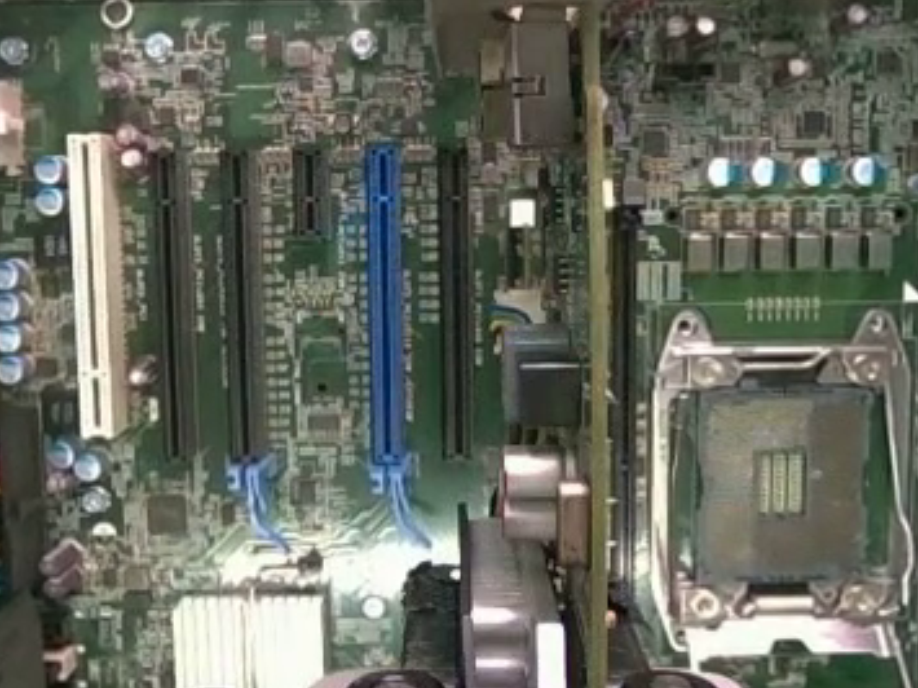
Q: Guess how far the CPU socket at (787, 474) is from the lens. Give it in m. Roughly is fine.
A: In this image, the depth of the CPU socket at (787, 474) is roughly 0.30 meters.
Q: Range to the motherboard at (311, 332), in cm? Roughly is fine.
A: The motherboard at (311, 332) sits 30 centimeters from the camera.
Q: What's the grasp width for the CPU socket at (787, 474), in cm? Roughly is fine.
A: The estimated width of the CPU socket at (787, 474) is 8 centimeters.
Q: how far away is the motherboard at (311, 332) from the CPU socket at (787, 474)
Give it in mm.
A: The Euclidean distance from the CPU socket at (787, 474) to the motherboard at (311, 332) measures 146 millimeters.
